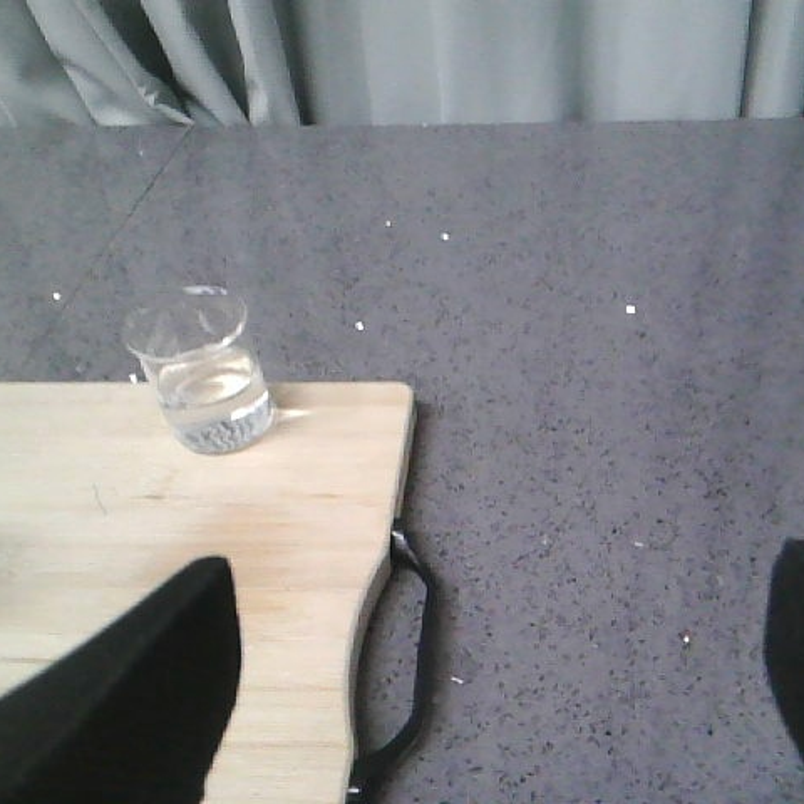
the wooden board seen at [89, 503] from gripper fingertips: 29.3 cm
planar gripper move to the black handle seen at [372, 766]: left 4.4 cm; down 14.0 cm
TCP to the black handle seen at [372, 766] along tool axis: 11.0 cm
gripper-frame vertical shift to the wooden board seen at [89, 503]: down 9.9 cm
